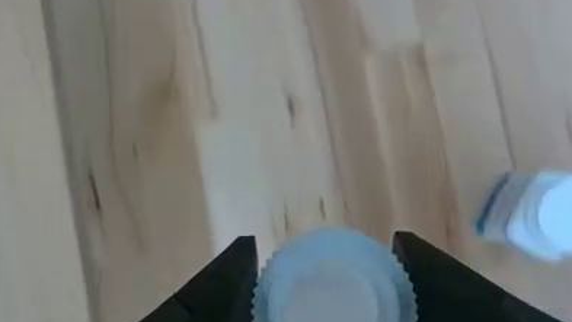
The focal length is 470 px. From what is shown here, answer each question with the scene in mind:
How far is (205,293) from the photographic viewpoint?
0.246ft

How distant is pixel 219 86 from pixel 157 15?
0.071 m

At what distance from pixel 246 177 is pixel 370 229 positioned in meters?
0.095

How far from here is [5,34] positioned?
0.198 m

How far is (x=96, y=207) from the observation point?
1.106 ft

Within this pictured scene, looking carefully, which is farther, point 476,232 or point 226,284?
point 476,232

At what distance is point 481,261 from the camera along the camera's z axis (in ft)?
1.075

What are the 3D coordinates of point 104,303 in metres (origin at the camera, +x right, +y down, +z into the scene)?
(-0.130, 0.102, 0.331)

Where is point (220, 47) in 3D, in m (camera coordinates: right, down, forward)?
(-0.048, -0.082, 0.345)

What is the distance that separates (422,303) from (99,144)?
307 millimetres

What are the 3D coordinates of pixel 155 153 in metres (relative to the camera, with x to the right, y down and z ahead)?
(-0.095, -0.005, 0.340)

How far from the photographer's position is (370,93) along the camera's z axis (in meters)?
0.340

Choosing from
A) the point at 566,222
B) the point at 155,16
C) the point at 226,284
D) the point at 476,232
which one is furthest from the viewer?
the point at 155,16

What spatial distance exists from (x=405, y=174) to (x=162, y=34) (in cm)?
20.3

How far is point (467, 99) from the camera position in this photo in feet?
1.108

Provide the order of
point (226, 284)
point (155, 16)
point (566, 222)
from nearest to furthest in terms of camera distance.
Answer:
point (226, 284)
point (566, 222)
point (155, 16)

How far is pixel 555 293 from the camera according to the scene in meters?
0.324

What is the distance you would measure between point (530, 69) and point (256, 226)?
22.4cm

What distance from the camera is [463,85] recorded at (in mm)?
339

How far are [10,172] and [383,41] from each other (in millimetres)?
255

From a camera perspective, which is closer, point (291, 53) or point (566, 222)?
point (566, 222)

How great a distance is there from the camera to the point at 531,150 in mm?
334
